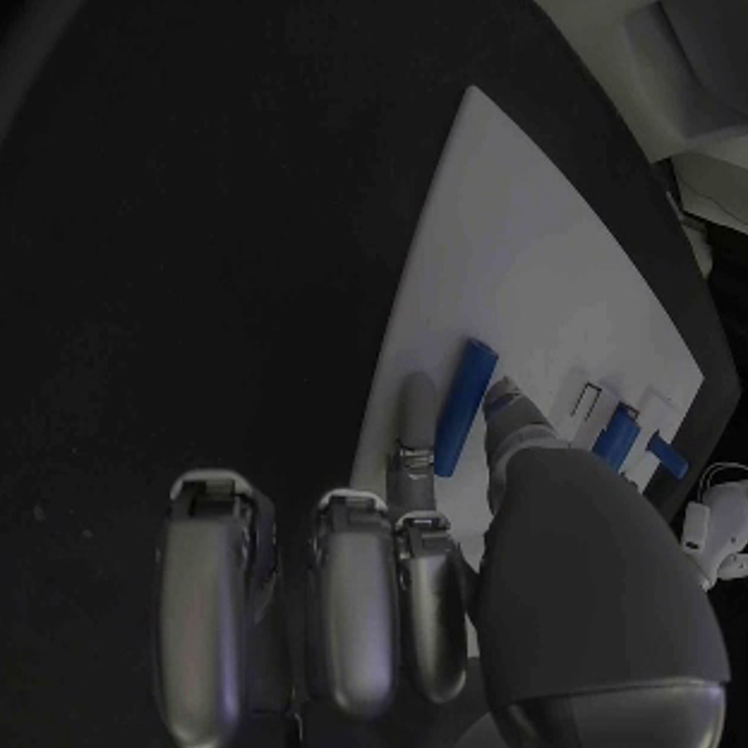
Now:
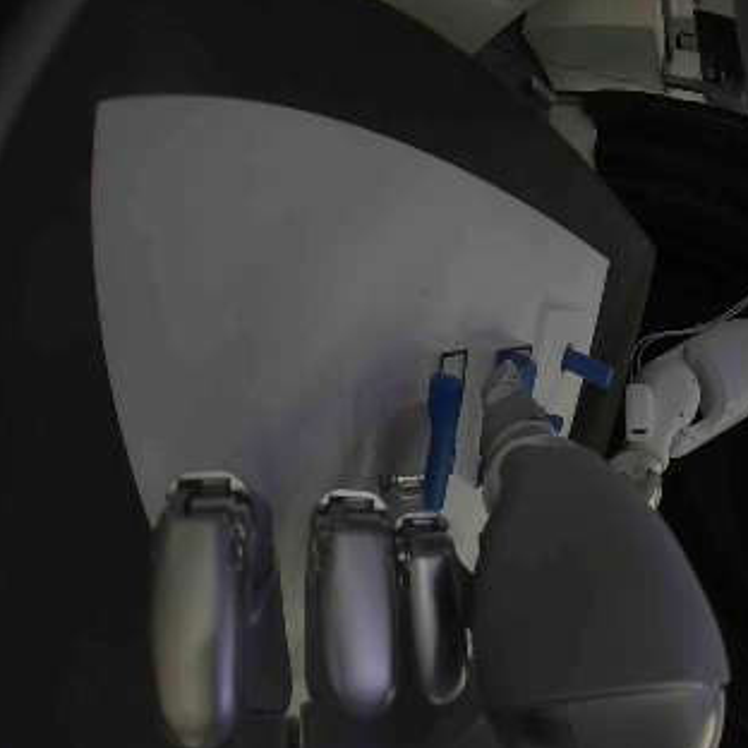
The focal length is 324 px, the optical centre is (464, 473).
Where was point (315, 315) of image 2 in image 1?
[528, 301]
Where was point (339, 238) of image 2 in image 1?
[556, 262]
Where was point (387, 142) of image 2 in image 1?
[598, 217]
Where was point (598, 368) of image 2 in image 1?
[675, 458]
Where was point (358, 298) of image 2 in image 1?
[552, 307]
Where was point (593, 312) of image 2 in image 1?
[679, 416]
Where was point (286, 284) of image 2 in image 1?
[521, 270]
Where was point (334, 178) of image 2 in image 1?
[566, 223]
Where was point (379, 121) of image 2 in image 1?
[598, 201]
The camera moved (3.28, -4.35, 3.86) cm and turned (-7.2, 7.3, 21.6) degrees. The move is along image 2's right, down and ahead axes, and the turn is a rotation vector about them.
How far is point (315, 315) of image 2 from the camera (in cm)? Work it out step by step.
Same point in image 1: (528, 301)
Lens distortion: too large to triangulate
Estimated depth ≈ 9.7 cm
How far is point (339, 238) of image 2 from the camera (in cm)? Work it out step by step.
Same point in image 1: (556, 262)
Lens distortion: too large to triangulate
Estimated depth ≈ 9.3 cm
